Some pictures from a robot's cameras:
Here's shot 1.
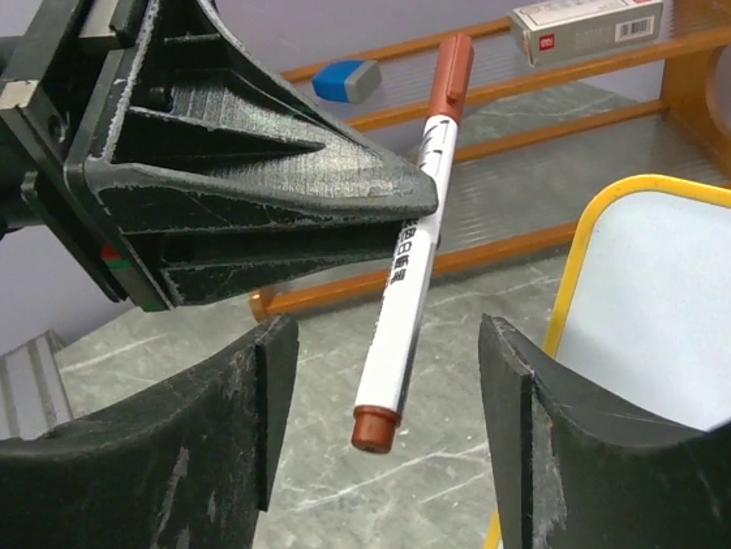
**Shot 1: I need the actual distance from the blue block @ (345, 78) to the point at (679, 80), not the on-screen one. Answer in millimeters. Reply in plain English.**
Around 365 mm, point to point.

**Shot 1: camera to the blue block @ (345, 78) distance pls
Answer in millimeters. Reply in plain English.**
About 485 mm from the camera.

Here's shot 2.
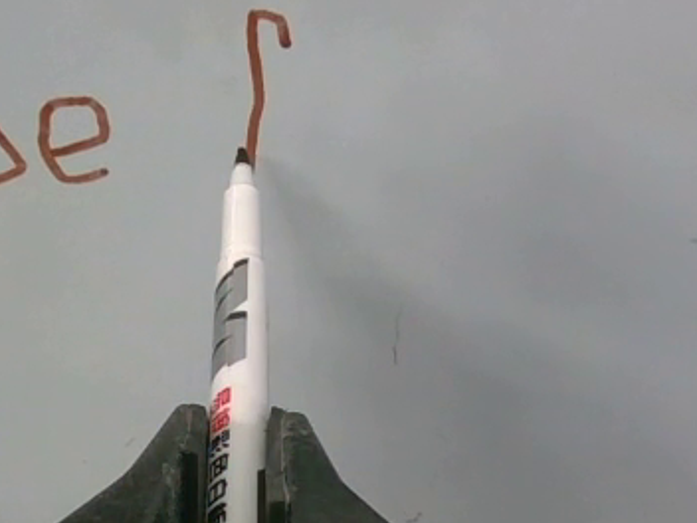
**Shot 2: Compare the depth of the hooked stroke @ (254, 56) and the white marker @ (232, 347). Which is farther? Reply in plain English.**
The hooked stroke, it's more distant.

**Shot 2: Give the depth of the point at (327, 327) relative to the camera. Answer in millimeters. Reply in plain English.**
Somewhere near 249 mm.

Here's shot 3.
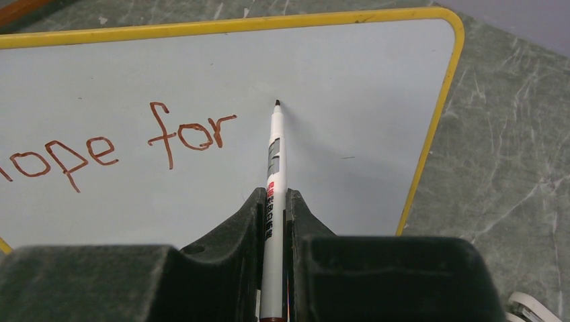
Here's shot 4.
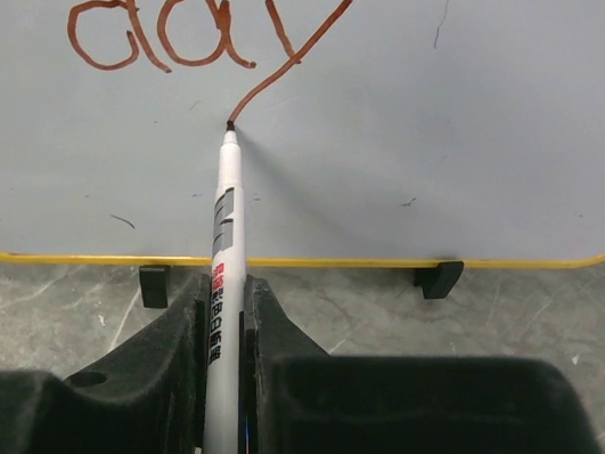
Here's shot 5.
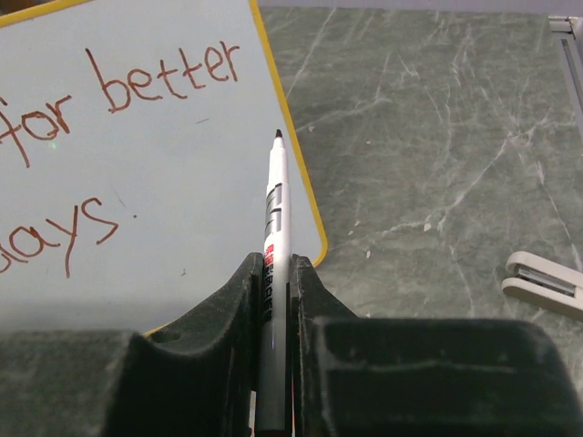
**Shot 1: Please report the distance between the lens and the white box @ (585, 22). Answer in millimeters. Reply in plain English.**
Somewhere near 443 mm.

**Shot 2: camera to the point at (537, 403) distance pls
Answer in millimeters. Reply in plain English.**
It's roughly 284 mm from the lens.

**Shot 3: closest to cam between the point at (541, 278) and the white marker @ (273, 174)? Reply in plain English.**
The white marker @ (273, 174) is closer to the camera.

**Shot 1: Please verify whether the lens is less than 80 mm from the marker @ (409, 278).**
no

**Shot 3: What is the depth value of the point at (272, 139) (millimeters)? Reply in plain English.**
The depth is 163 mm.

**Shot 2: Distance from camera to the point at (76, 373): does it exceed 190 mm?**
yes

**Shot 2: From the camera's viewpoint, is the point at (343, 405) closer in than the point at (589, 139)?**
no

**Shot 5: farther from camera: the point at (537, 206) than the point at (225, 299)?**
yes

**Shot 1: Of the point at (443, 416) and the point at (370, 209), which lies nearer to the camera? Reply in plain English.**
It looks like the point at (370, 209) is nearer.

